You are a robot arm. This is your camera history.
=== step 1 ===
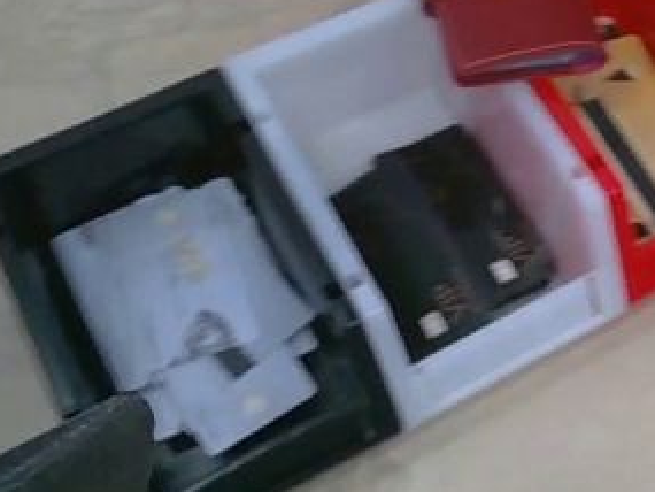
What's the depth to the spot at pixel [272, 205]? approximately 0.404 m
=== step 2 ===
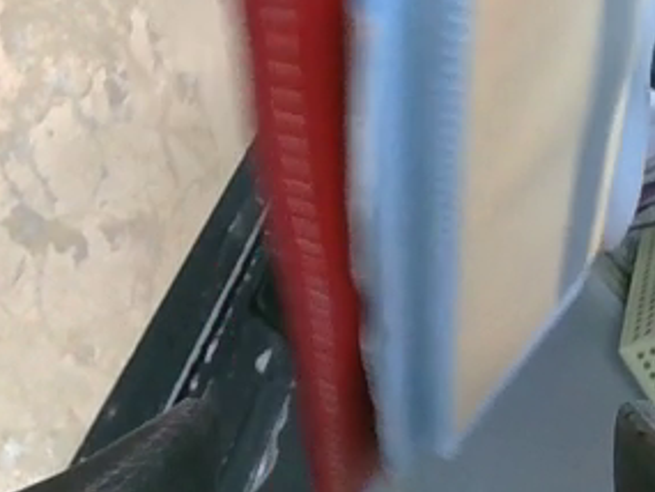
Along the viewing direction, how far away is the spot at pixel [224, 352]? approximately 0.577 m
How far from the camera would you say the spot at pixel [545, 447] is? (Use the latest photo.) approximately 0.786 m
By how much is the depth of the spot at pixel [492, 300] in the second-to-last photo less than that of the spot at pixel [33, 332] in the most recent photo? 0.064 m
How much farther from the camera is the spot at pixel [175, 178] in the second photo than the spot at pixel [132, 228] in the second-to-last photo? 0.159 m
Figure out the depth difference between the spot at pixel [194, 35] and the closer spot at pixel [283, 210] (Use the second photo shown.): approximately 0.576 m
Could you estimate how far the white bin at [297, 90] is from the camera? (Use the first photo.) approximately 0.448 m
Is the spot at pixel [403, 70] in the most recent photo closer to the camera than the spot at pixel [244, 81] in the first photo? yes
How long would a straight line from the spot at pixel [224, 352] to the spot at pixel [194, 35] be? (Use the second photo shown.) approximately 0.249 m
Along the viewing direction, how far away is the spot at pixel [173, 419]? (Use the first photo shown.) approximately 0.414 m
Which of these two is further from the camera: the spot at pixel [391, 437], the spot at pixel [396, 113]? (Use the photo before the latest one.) the spot at pixel [396, 113]
